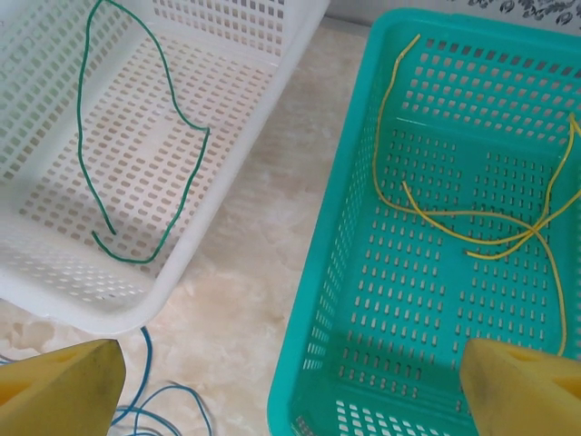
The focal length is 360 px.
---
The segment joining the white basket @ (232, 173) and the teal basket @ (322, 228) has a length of 73 millimeters.
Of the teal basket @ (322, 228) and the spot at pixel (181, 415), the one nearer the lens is the teal basket @ (322, 228).
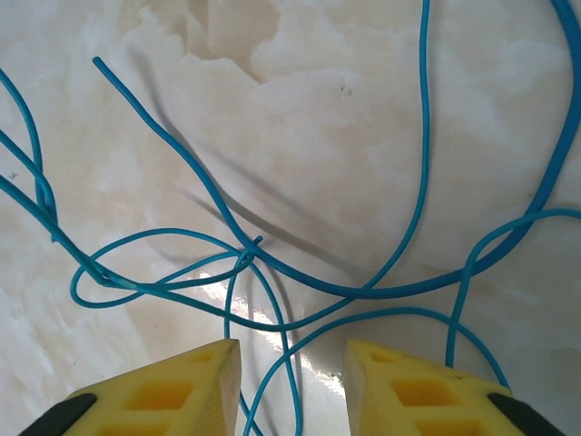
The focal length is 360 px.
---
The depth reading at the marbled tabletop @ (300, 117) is 118 millimeters.
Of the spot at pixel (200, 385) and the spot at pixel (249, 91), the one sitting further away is the spot at pixel (249, 91).
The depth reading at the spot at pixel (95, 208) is 150 millimeters.
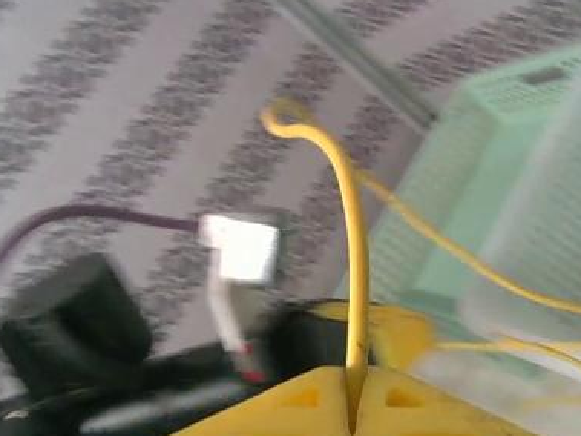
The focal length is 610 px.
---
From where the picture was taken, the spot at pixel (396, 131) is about 992 millimeters away.
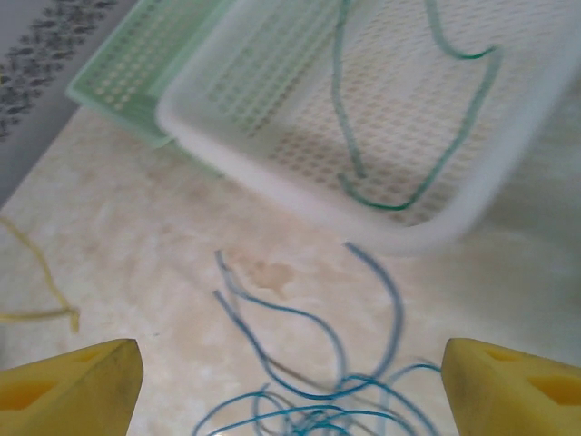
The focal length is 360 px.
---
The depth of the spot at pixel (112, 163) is 484 millimeters.
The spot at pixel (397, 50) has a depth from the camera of 339 millimeters.
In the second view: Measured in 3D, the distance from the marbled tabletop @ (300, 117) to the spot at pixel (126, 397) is 91 millimeters.
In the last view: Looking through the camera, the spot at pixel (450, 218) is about 153 millimeters away.
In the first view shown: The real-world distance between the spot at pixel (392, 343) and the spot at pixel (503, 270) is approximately 125 millimeters.
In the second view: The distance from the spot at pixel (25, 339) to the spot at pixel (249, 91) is 156 millimeters.
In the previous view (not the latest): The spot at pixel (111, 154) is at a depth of 814 millimeters.
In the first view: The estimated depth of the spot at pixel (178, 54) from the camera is 408 millimeters.
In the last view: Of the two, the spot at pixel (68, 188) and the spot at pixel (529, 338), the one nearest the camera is the spot at pixel (529, 338).
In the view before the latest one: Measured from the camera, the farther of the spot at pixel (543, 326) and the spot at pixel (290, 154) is the spot at pixel (290, 154).
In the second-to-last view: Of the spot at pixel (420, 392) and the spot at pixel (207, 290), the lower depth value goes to the spot at pixel (420, 392).
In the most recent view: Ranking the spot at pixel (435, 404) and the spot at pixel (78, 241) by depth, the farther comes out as the spot at pixel (78, 241).
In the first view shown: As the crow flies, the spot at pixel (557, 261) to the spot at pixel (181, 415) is 361 millimeters.
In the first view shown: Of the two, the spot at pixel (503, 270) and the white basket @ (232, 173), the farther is the spot at pixel (503, 270).
